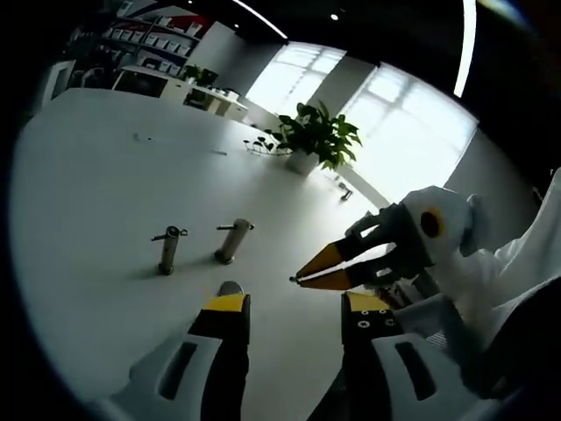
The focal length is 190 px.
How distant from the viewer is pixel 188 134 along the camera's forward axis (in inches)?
19.21

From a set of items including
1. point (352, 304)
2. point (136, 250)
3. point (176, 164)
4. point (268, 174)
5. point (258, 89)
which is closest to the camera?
point (352, 304)

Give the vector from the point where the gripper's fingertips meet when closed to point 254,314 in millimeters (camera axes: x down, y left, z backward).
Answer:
(59, 48, -78)

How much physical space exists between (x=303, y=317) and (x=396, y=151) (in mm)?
2511

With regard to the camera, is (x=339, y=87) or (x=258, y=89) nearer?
(x=339, y=87)

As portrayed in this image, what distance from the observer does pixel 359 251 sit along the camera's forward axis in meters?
0.171

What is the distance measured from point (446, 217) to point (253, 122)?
392.9 cm

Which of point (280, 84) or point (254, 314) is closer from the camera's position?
point (254, 314)

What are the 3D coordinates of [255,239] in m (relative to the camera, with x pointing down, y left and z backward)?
(0.042, 0.061, -0.306)

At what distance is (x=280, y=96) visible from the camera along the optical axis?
3.111 metres

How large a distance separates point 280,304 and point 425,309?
0.240 meters

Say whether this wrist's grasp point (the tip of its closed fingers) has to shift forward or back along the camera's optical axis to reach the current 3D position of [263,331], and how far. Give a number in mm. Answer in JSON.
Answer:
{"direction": "forward", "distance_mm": 64}

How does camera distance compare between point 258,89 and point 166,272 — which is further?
point 258,89

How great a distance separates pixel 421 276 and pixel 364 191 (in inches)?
51.54

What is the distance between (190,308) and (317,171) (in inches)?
47.02

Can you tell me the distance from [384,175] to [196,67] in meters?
3.406

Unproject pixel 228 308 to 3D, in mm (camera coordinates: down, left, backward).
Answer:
(47, 32, -81)

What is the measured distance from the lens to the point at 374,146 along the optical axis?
7.362 feet

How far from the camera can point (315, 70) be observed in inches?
105.60

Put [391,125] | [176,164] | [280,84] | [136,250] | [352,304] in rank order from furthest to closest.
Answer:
[280,84] → [391,125] → [176,164] → [136,250] → [352,304]

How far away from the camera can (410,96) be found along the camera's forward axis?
1.848m

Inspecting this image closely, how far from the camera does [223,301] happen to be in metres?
0.090

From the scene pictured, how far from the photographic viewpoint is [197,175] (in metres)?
0.346

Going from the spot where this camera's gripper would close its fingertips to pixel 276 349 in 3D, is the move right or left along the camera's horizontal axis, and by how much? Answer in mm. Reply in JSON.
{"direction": "left", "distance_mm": 21}

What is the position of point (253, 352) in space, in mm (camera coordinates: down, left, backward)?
(143, 40, -152)

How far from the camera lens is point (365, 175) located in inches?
92.70

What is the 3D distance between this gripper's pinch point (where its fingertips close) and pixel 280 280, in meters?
0.157
